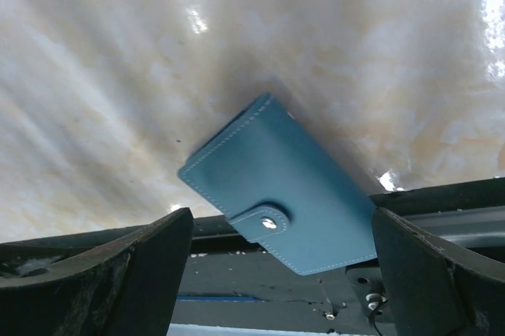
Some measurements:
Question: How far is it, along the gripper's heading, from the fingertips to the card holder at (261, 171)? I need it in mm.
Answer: Around 13 millimetres to go.

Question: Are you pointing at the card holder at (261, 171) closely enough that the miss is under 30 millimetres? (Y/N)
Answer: Y

